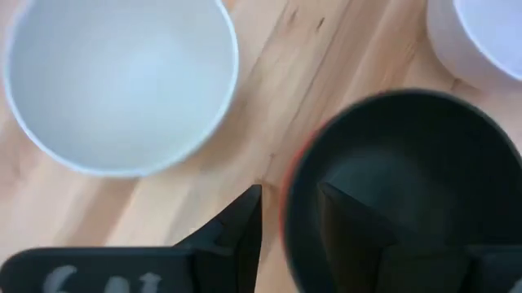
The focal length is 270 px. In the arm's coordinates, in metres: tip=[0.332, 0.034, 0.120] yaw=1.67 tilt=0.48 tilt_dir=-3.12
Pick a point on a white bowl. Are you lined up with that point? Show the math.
White bowl: pixel (122, 65)
Where the gripper would land: (269, 188)
Gap right in the image ≈ -0.134 m
Gap up in the image ≈ 0.113 m
Image right, in the arm's axes = (cos(yaw), sin(yaw)) = (cos(1.67), sin(1.67)) = (-0.099, 0.995)
Image up, in the arm's axes = (-sin(yaw), cos(yaw)) = (-0.995, -0.099)
Move = gap right × image right + gap up × image up = -0.134 × (-0.099, 0.995) + 0.113 × (-0.995, -0.099) = (-0.099, -0.145) m
Goal = tip + move = (0.332, 0.034) + (-0.099, -0.145) = (0.233, -0.111) m
Distance to move = √((-0.099)² + (-0.145)²) = 0.176 m
Lined up (within 0.02 m)? 0.176 ≥ 0.02, so no
